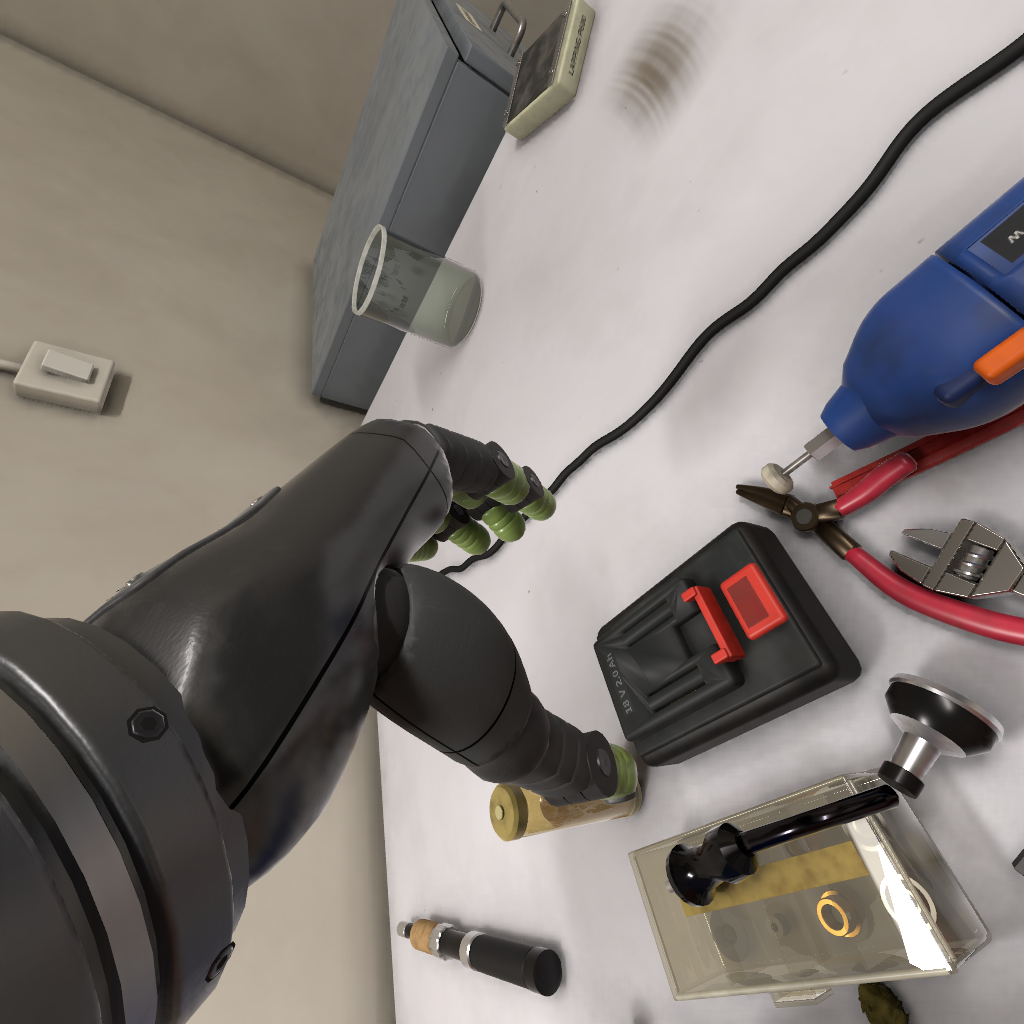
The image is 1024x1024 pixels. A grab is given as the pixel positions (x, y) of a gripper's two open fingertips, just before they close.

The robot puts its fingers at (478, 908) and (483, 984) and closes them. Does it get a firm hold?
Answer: Yes

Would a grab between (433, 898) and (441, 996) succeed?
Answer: No

